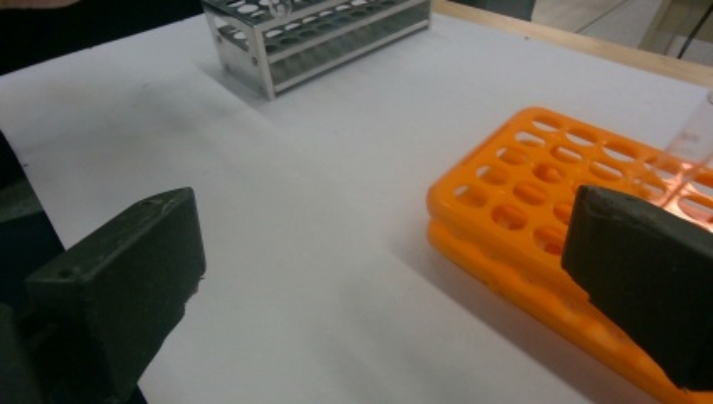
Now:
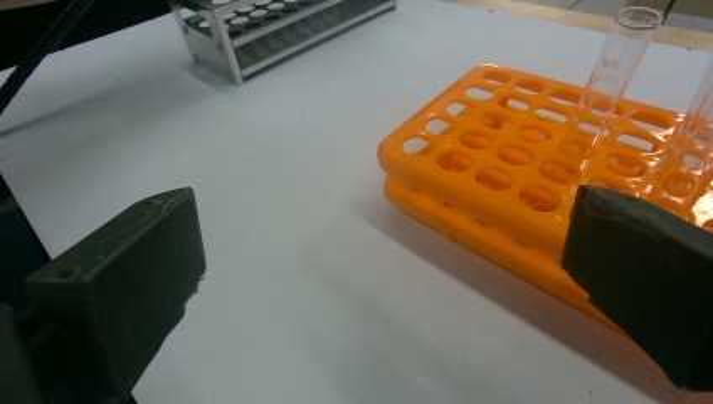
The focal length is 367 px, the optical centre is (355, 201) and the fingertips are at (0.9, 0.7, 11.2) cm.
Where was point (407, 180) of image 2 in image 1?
[457, 230]
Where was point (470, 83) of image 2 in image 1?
[519, 127]
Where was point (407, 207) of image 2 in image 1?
[453, 256]
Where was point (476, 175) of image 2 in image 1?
[533, 236]
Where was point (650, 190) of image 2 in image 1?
out of view
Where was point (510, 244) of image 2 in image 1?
[560, 307]
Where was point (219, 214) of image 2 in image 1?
[252, 243]
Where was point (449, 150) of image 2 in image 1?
[503, 204]
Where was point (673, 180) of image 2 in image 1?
out of view
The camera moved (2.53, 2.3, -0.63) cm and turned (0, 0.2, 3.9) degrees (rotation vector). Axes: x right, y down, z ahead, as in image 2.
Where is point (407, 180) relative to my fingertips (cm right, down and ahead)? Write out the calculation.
Same point in image 1: (457, 230)
Lens distortion: small
With the camera's turn undone = (457, 230) rotated by (0, -0.2, -3.9) degrees = (457, 223)
Shift in x = 457 - 407 = 50 px
Pixels from centre = 457 - 355 = 102 px
Depth = (focal length * move right - pixels from centre * move ahead) / shift = (367 * 2.53 - 102 * (-0.63)) / 50 = (928.51 - (-64.26)) / 50 = 992.77 / 50 = 19.9 cm
Right of the camera = (x - centre x) * depth / focal length = (407 - 355) * 19.9 / 367 = 2.8 cm
Down from the camera = (y - centre y) * depth / focal length = (180 - 201) * 19.9 / 367 = -1.1 cm
Offset = (right, down, depth) - fingertips = (2.8, -1.1, 19.9) - (0.9, 0.7, 11.2) = (1.9, -1.8, 8.7) cm
Between the fingers? no
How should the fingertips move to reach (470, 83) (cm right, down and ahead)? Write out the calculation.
Same point in image 1: (519, 127)
Lens distortion: small
With the camera's turn undone = (519, 127) rotated by (0, -0.2, -3.9) degrees = (512, 116)
Shift in x = 512 - 470 = 42 px
Pixels from centre = 512 - 355 = 157 px
Depth = (focal length * move right - pixels from centre * move ahead) / shift = (367 * 2.53 - 157 * (-0.63)) / 42 = (928.51 - (-98.91)) / 42 = 1027.42 / 42 = 24.5 cm
Right of the camera = (x - centre x) * depth / focal length = (470 - 355) * 24.5 / 367 = 7.7 cm
Down from the camera = (y - centre y) * depth / focal length = (83 - 201) * 24.5 / 367 = -7.9 cm
Offset = (right, down, depth) - fingertips = (7.7, -7.9, 24.5) - (0.9, 0.7, 11.2) = (6.8, -8.6, 13.3) cm
Between the fingers? no
